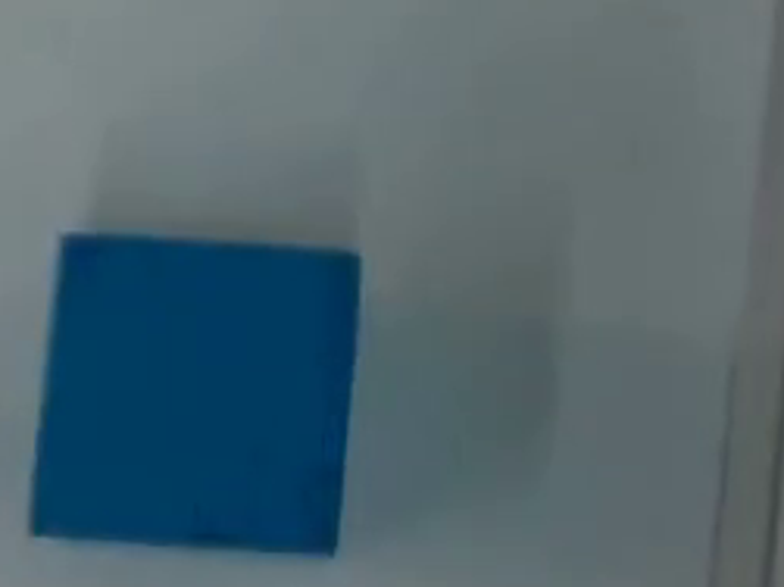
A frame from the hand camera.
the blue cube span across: 47 mm
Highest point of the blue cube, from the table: 55 mm
